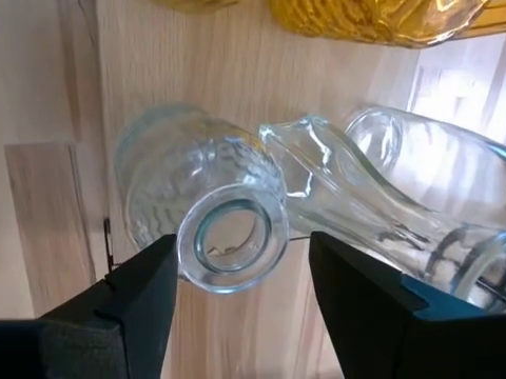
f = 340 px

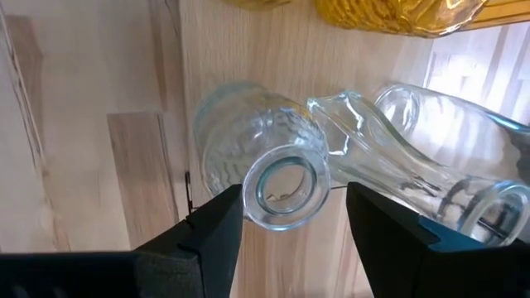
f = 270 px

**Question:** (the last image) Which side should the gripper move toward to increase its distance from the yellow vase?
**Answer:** Left

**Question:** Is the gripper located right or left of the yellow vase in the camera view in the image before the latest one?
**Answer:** Left

